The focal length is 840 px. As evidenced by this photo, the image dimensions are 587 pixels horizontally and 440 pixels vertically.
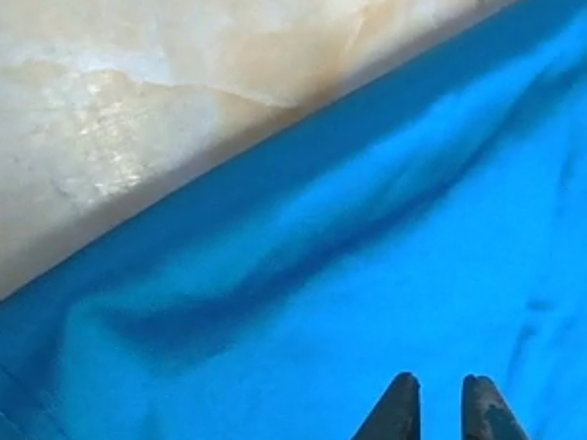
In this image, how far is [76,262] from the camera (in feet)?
0.587

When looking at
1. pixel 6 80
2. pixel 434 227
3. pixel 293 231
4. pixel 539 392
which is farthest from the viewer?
pixel 539 392

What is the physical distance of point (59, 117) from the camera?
177 millimetres

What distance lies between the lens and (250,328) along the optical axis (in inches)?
8.09

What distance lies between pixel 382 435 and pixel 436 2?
14.9cm

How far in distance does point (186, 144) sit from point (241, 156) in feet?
0.044

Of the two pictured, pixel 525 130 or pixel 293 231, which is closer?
pixel 293 231

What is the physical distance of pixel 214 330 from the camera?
0.655ft

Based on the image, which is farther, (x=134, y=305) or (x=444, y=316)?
(x=444, y=316)

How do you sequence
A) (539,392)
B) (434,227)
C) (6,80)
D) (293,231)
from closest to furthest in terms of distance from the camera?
(6,80) → (293,231) → (434,227) → (539,392)

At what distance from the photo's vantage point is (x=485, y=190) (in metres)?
0.245

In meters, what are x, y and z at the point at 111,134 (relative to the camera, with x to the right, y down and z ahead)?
(-0.036, -0.017, 0.183)

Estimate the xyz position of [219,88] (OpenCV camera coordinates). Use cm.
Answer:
(-1.5, -2.9, 19.6)

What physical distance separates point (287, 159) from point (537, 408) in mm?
137

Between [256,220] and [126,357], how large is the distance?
42 mm

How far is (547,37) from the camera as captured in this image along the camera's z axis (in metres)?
0.243

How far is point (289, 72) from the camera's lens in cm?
20.5

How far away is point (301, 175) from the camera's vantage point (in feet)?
0.672

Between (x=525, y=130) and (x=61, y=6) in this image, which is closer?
(x=61, y=6)

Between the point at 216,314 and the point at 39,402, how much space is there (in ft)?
0.140

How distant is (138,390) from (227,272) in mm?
33

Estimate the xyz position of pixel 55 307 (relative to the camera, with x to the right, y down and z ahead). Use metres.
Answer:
(-0.046, 0.018, 0.175)

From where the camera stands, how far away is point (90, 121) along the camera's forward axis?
180mm
